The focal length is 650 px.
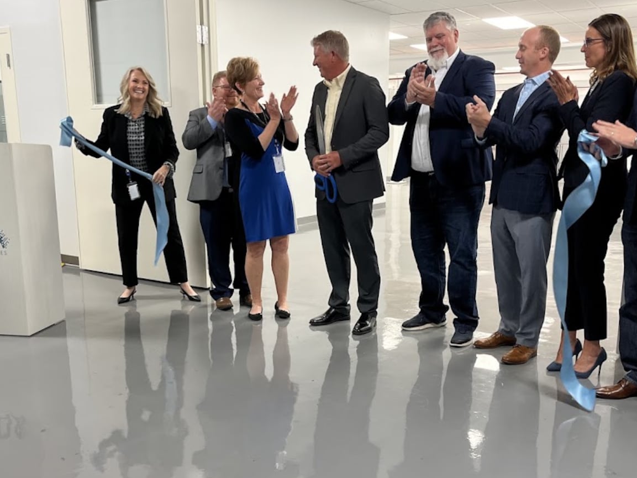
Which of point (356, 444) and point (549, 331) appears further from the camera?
point (549, 331)

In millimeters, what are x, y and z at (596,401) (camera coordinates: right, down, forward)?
(1217, 712, 2839)

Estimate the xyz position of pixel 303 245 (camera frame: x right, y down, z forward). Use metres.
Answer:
(-0.16, 0.07, 6.91)

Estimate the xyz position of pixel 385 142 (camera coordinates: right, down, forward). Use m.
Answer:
(0.38, -0.54, 3.72)

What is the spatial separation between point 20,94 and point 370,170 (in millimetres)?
3647

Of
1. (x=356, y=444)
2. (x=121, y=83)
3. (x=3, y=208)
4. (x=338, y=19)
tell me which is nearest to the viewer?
(x=356, y=444)

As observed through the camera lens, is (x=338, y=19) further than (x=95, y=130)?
Yes

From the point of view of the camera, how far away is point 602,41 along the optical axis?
2.82 m

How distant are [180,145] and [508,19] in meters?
7.75

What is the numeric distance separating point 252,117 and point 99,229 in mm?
2179

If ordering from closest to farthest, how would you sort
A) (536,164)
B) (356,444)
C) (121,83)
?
(356,444), (536,164), (121,83)

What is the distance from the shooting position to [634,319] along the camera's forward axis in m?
2.81

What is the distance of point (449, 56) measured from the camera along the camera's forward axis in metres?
3.51

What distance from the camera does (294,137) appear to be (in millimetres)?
3890

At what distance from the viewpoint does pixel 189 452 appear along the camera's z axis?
237 centimetres

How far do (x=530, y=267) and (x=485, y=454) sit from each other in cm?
111

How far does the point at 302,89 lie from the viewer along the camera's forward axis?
8534mm

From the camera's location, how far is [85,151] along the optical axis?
439cm

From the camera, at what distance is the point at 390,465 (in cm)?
229

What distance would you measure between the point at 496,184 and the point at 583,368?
0.98 meters

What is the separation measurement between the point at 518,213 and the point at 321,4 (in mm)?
6415

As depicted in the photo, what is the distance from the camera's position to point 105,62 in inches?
202

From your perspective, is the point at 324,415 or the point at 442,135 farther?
the point at 442,135
